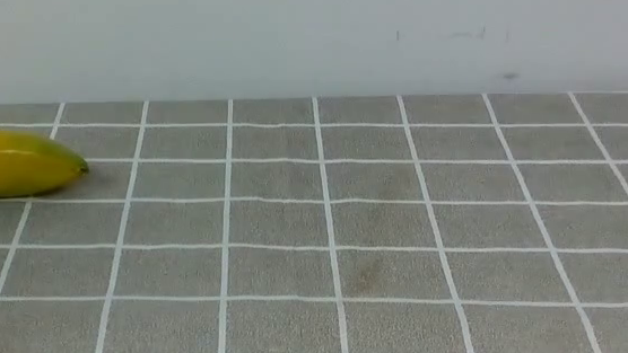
**What distance is the spot at (242, 55) from the camera at?**
573 millimetres

**What distance is the spot at (547, 325) from the camera at?**
413 millimetres

**What's the straight distance from the spot at (242, 55) over to the spot at (547, 325)?**
242 millimetres

**What's the distance from my viewpoint to the spot at (349, 263)?**
444 millimetres

